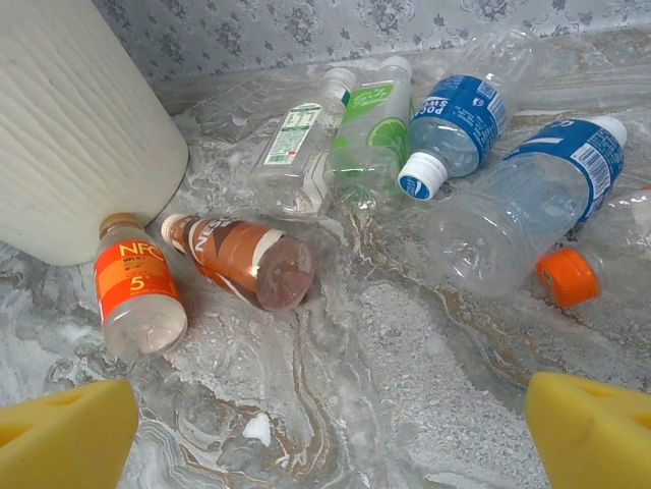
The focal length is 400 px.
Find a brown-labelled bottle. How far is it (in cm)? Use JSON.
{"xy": [244, 260], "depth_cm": 26.3}
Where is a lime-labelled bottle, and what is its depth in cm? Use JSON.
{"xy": [371, 127], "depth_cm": 30.3}
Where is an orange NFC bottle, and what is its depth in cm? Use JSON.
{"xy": [137, 290], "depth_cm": 28.6}
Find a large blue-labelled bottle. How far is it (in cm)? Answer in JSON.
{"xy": [529, 204], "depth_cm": 21.2}
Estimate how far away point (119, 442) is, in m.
0.087
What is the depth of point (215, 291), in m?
0.341
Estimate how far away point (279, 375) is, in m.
0.277
